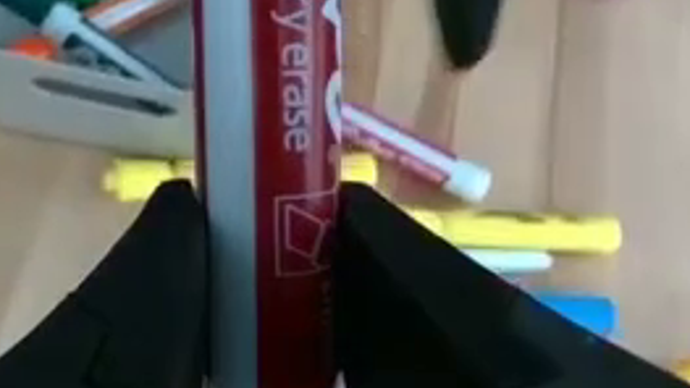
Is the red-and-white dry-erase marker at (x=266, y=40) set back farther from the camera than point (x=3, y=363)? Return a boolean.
True
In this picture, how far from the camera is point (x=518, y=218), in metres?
0.428 m
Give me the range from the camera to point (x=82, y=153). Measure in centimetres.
37.2 cm
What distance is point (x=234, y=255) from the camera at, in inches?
3.7 in
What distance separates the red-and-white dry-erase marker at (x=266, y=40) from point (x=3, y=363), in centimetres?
4.3 cm
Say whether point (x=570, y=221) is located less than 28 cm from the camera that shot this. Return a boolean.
False
